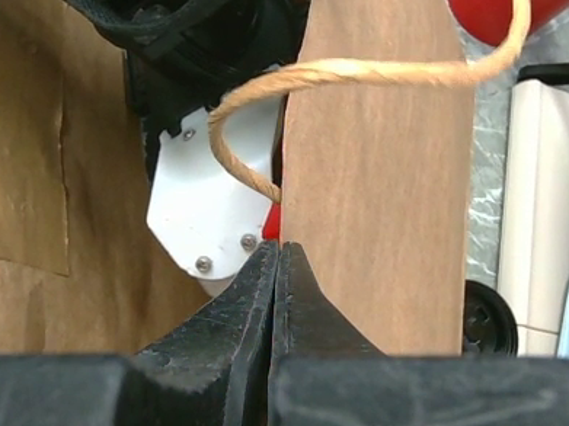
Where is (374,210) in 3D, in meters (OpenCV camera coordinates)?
(0.033, -0.001, 0.207)

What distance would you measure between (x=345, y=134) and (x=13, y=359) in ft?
0.520

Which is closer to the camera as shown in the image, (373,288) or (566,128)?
(373,288)

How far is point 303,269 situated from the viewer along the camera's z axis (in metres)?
0.121

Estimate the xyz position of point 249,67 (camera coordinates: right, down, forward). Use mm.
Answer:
(-14, -57, 221)

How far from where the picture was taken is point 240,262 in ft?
0.658

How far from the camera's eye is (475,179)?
521 mm

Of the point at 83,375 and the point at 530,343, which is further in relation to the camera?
the point at 530,343

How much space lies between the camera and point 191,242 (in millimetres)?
204

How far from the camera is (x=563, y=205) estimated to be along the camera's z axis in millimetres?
505

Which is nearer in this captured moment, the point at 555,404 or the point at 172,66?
the point at 555,404

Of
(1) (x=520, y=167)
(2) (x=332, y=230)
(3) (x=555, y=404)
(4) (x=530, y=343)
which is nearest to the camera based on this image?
(3) (x=555, y=404)

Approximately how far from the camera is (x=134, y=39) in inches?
6.85

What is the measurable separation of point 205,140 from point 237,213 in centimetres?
3.8

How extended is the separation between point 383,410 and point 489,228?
1.687ft

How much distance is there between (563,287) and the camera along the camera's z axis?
1.602ft

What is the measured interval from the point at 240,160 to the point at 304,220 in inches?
1.97

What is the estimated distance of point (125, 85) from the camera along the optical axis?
0.286 m

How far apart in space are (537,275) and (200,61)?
385 mm

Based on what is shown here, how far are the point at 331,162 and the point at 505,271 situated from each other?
371 mm

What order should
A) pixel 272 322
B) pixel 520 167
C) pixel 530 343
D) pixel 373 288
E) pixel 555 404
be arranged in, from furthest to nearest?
1. pixel 520 167
2. pixel 530 343
3. pixel 373 288
4. pixel 272 322
5. pixel 555 404

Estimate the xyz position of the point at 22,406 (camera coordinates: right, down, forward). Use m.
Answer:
(-0.015, 0.011, 0.034)

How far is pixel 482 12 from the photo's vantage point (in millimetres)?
522
